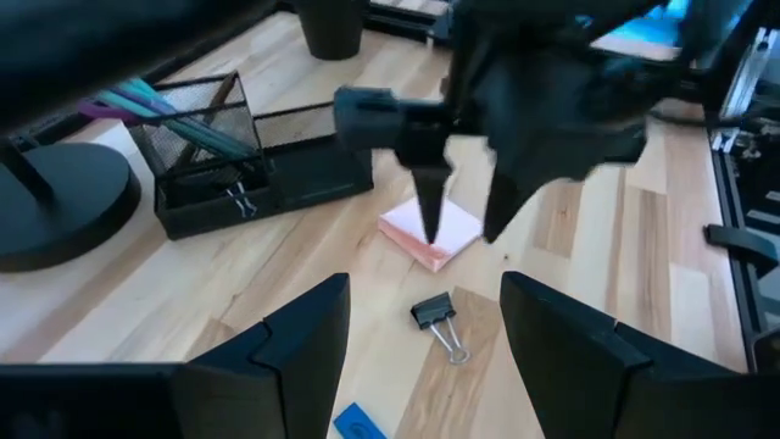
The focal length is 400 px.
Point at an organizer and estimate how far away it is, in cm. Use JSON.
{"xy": [217, 190], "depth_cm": 39.4}
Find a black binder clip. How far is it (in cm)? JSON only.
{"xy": [432, 311], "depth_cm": 32.3}
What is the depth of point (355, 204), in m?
0.410
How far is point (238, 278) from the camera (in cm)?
34.5
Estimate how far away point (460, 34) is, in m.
0.207
